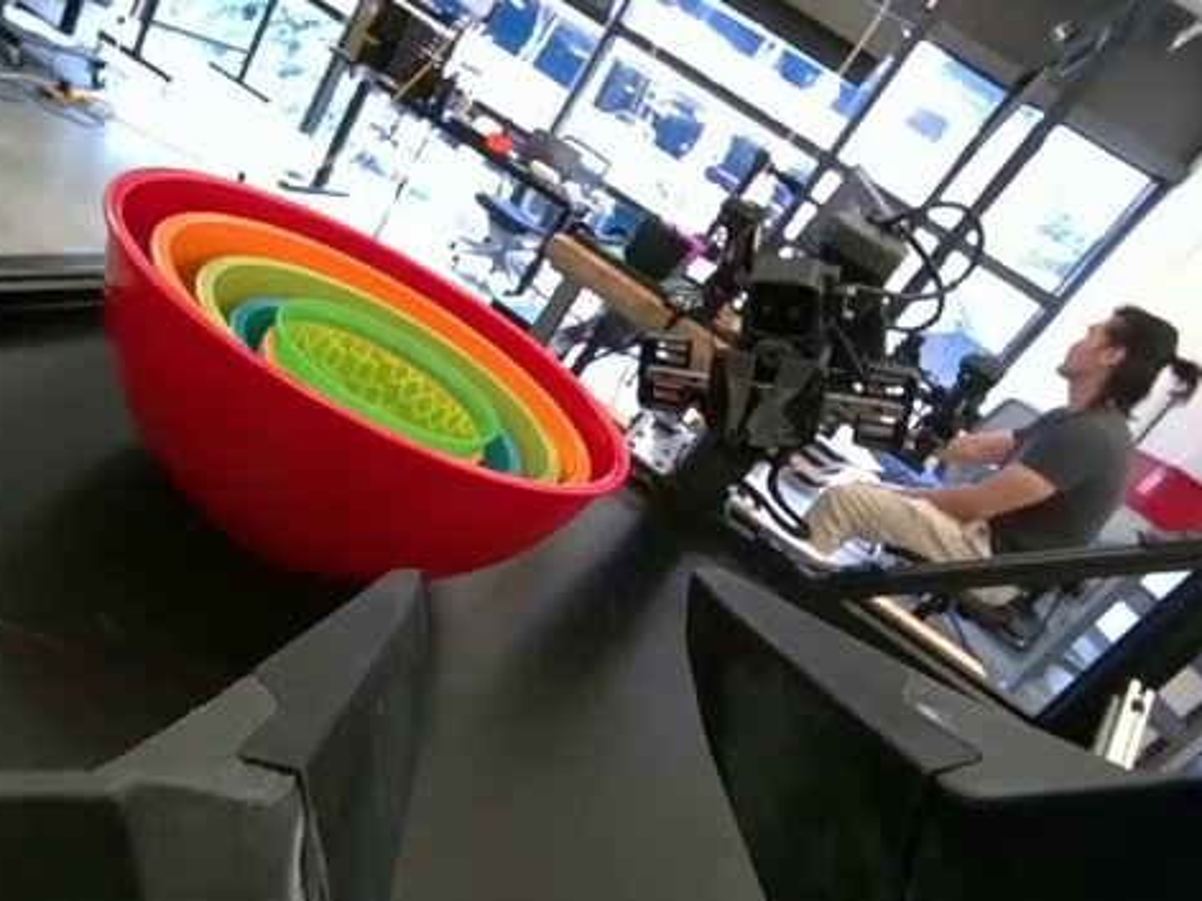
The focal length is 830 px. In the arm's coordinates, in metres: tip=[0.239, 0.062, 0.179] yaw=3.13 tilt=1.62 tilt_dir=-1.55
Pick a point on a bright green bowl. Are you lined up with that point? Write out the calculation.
Bright green bowl: pixel (384, 379)
Where the gripper would land, going straight down: below the picture
Gap right in the picture: about -0.040 m
Gap up in the picture: about 0.338 m
Picture right, in the arm's axes = (cos(yaw), sin(yaw)) = (cos(3.13), sin(3.13)) = (-1.000, 0.012)
Picture up, in the arm's axes = (-sin(yaw), cos(yaw)) = (-0.012, -1.000)
Move = gap right * picture right + gap up * picture up = -0.040 * (-1.000, 0.012) + 0.338 * (-0.012, -1.000) = (0.036, -0.338) m
Target = tip + move = (0.239, 0.062) + (0.036, -0.338) = (0.275, -0.276) m
Distance to move = sqrt(0.036^2 + (-0.338)^2) = 0.340 m
Lined up (within 0.02 m)? 0.340 >= 0.02, so no
